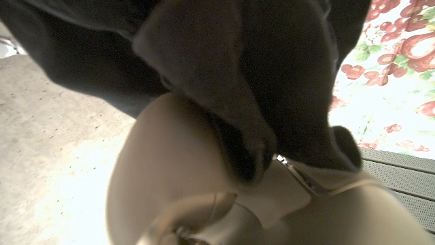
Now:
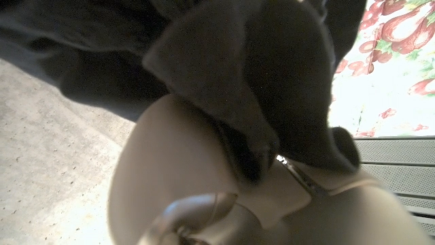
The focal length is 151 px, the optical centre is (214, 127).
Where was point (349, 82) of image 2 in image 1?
[362, 90]
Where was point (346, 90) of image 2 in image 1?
[358, 98]
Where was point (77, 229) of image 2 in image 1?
[94, 168]
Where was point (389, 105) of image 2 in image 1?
[395, 120]
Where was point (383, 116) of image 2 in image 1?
[388, 130]
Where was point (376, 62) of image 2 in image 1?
[391, 76]
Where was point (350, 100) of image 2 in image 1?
[360, 108]
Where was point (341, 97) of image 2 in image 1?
[352, 104]
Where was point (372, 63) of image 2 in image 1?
[387, 76]
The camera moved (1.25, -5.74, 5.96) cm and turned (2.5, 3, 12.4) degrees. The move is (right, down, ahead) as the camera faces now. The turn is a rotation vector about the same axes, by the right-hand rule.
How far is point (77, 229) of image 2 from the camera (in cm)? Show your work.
In image 1: (94, 168)
Lens distortion: small, but non-square pixels can throw off triangulation
Estimated depth: about 65.1 cm
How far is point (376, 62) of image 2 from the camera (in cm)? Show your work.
In image 1: (391, 76)
Lens distortion: small, but non-square pixels can throw off triangulation
Estimated depth: about 38.0 cm
